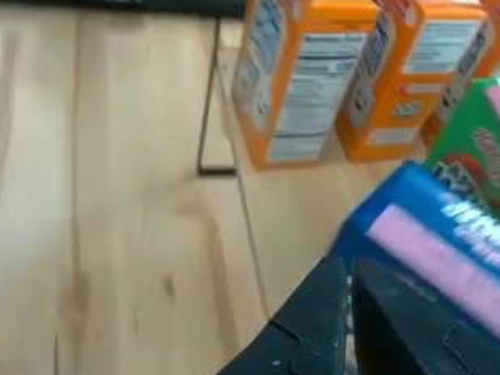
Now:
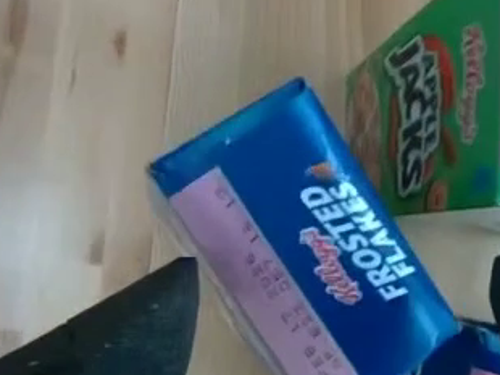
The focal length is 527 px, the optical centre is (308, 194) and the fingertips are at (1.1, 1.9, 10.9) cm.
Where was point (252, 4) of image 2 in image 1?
[298, 198]
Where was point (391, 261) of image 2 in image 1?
out of view
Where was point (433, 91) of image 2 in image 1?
[467, 183]
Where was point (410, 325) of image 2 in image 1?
out of view
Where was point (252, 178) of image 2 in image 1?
[413, 205]
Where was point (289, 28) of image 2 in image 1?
[329, 208]
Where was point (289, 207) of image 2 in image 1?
[441, 218]
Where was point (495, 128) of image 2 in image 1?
out of view
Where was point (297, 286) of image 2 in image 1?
[469, 261]
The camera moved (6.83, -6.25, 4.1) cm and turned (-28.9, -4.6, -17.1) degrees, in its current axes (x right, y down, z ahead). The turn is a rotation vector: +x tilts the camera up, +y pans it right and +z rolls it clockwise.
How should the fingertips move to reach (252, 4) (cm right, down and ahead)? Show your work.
In image 1: (298, 198)
Lens distortion: small
Without the rotation = (298, 198) rotated by (28.9, 4.6, 17.1) degrees = (385, -84)
Shift in x = 385 - 252 = 133 px
Pixels from centre = 385 - 308 = 77 px
Depth = (focal length * move right - pixels from centre * move ahead) / shift = (527 * 6.83 - 77 * 4.1) / 133 = (3599.41 - 315.7) / 133 = 3283.71 / 133 = 24.7 cm
Right of the camera = (x - centre x) * depth / focal length = (252 - 308) * 24.7 / 527 = -2.6 cm
Down from the camera = (y - centre y) * depth / focal length = (4 - 194) * 24.7 / 527 = -8.9 cm
Offset = (right, down, depth) - fingertips = (-2.6, -8.9, 24.7) - (1.1, 1.9, 10.9) = (-3.7, -10.8, 13.8) cm
Would closing now pinch that exact spot? no
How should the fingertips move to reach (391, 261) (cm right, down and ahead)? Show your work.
In image 1: out of view, so can't triangulate
Depth: about 11.6 cm
Right of the camera = (x - centre x) * depth / focal length = (391 - 308) * 11.6 / 527 = 1.8 cm
Down from the camera = (y - centre y) * depth / focal length = (261 - 194) * 11.6 / 527 = 1.5 cm
Offset = (right, down, depth) - fingertips = (1.8, 1.5, 11.6) - (1.1, 1.9, 10.9) = (0.7, -0.4, 0.7) cm
Would closing now pinch that exact spot? maybe
